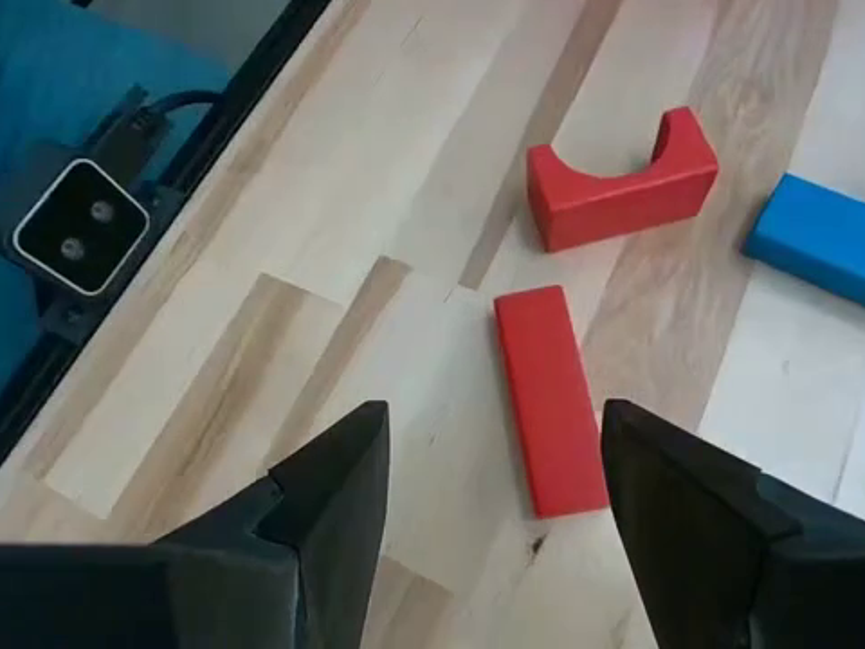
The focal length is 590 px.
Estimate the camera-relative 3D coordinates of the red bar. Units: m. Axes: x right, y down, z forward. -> (0.036, 0.030, 0.186)
